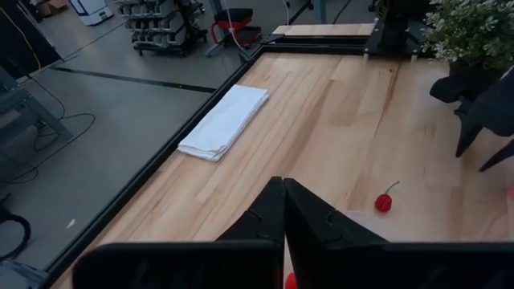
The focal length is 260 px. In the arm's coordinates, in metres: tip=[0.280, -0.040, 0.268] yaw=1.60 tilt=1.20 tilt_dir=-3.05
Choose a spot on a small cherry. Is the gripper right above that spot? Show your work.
Small cherry: at (384, 200)
Going straight down, the gripper lands: below the image
Offset right in the image ≈ 0.132 m
Offset up in the image ≈ 0.159 m
Image right, in the arm's axes = (cos(yaw), sin(yaw)) = (cos(1.60), sin(1.60)) = (-0.029, 1.000)
Image up, in the arm's axes = (-sin(yaw), cos(yaw)) = (-1.000, -0.029)
Move = offset right * image right + offset up * image up = 0.132 * (-0.029, 1.000) + 0.159 * (-1.000, -0.029) = (-0.163, 0.127) m
New position = tip + move = (0.280, -0.040) + (-0.163, 0.127) = (0.117, 0.087) m
Length of the move = sqrt((-0.163)^2 + 0.127^2) = 0.207 m
Lined up (within 0.02 m)? 0.207 >= 0.02, so no
